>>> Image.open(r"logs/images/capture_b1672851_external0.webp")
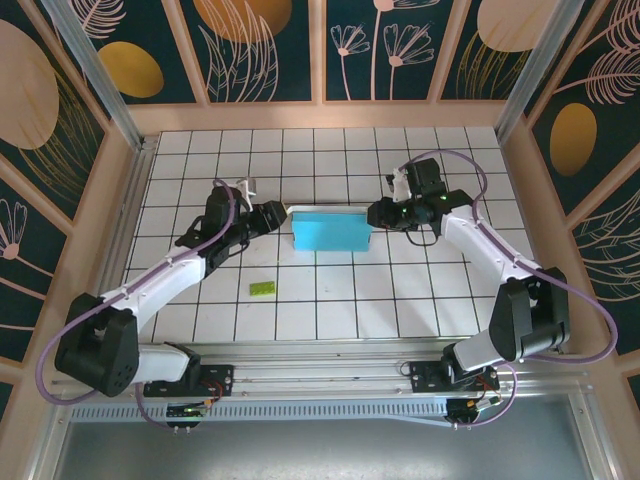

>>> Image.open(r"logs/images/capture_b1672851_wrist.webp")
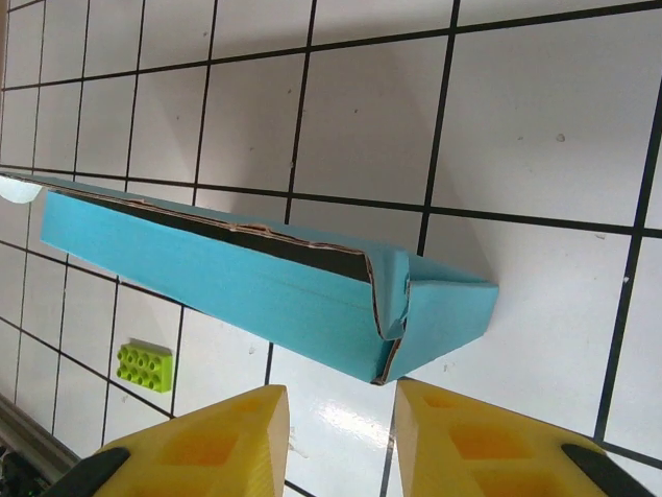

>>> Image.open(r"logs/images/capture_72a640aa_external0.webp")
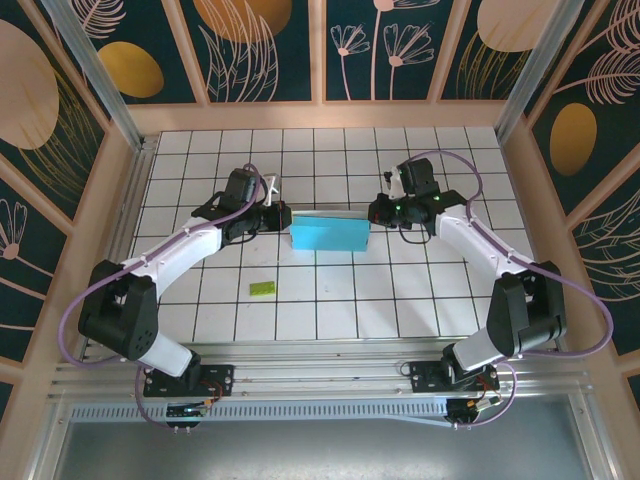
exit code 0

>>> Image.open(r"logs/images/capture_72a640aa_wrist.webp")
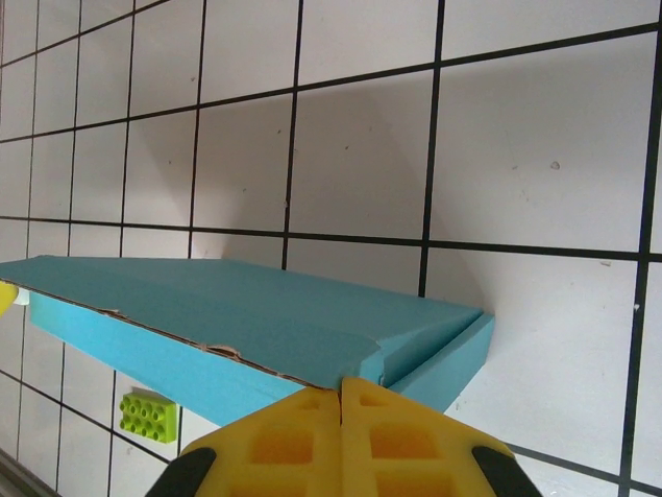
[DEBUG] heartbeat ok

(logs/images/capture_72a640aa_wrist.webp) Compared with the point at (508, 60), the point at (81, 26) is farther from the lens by 23 centimeters.
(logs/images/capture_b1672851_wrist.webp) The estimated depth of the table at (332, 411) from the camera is 27 centimeters.
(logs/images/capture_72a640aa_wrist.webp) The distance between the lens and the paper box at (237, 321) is 13 centimeters.
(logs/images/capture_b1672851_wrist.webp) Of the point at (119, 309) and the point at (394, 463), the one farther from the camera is the point at (119, 309).
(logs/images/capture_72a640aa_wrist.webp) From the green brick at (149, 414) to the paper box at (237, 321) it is 28 centimeters.
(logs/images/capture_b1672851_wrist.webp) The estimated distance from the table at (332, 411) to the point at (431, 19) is 25 centimeters.
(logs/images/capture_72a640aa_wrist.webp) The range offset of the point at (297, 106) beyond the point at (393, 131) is 4 centimeters.
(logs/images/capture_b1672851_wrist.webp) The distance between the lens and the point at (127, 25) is 40 centimeters.
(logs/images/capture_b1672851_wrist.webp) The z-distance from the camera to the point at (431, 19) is 24 centimeters.
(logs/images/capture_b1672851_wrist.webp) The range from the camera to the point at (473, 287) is 17 centimeters.
